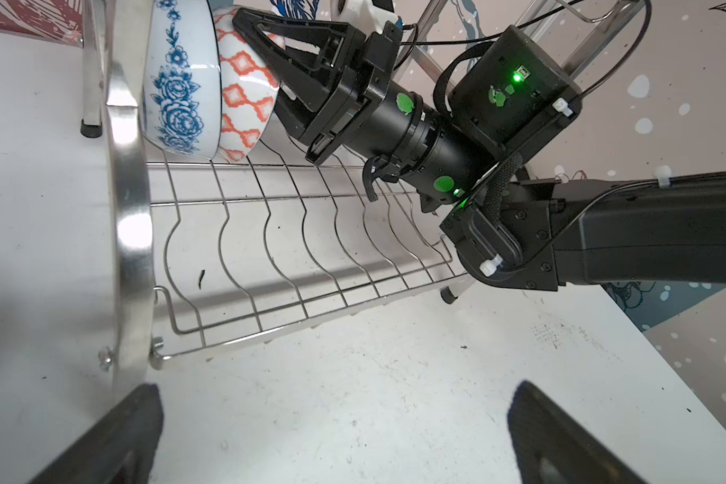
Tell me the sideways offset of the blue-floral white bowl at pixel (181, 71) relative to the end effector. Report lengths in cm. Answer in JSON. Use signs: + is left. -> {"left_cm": 8.8}
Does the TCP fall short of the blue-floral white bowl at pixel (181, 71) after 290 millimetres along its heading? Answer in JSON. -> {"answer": false}
